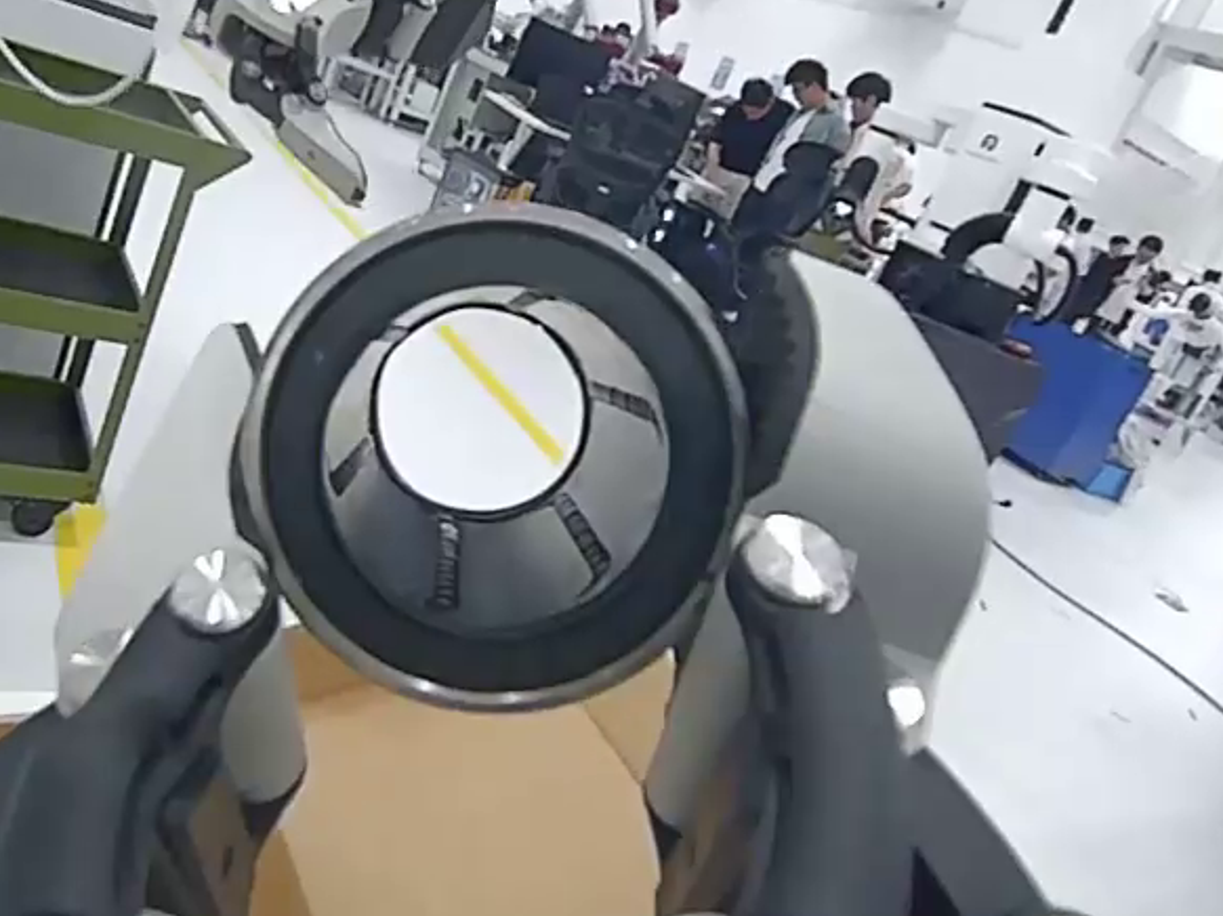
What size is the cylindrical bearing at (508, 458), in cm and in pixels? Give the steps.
Actual span ≈ 5.1 cm
Edge pixels: (236, 458), (744, 458)
Apparent span = 744 − 236 = 508 px
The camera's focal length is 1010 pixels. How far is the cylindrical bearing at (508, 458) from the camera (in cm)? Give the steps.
Distance from the camera = focal length × actual span ÷ apparent span = 1010 × 5.1 ÷ 508 = 10.1 cm
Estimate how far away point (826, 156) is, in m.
3.612
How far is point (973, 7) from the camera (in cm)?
638.9
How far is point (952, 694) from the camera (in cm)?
224.4
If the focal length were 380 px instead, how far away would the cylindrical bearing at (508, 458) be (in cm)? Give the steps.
Distance from the camera = focal length × actual span ÷ apparent span = 380 × 5.1 ÷ 508 = 3.8 cm
